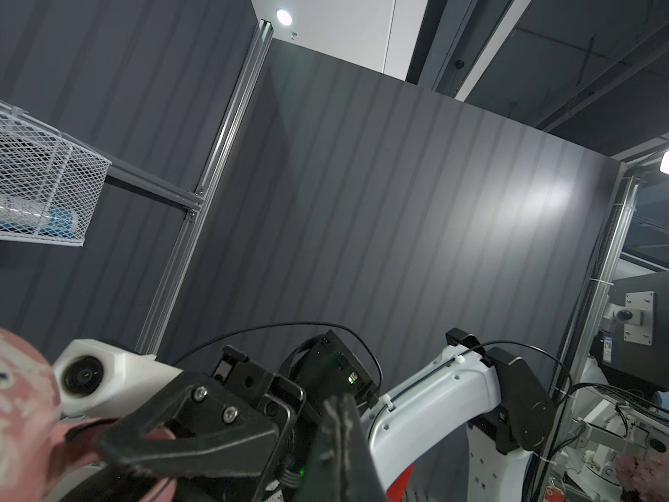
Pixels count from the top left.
<question>If you measured from the camera, would the spot at pixel (18, 48) or the spot at pixel (60, 126) be closer?</question>
<answer>spot at pixel (18, 48)</answer>
<question>In the actual world, the spot at pixel (225, 439) is how far from the spot at pixel (60, 126), in inches? Leave out the unit.</question>
<answer>19.3</answer>
<question>From where this photo was taken, how far away is the spot at pixel (225, 439), in inches? Leave out the unit.</question>
<answer>5.2</answer>
<question>Which of the spot at pixel (627, 485) and the spot at pixel (32, 98) is the camera farther from?</question>
<answer>spot at pixel (627, 485)</answer>
<question>How far into the scene is the spot at pixel (210, 117), counting from the camera, in inches? Leave out the unit.</question>
<answer>27.4</answer>
<question>Compute the depth of the spot at pixel (462, 263) in camera coordinates. Give it in inches. Leave out the unit.</question>
<answer>28.4</answer>
<question>How far is the spot at pixel (627, 485) away from the spot at pixel (32, 98), in inches? Leave out the unit.</question>
<answer>54.9</answer>
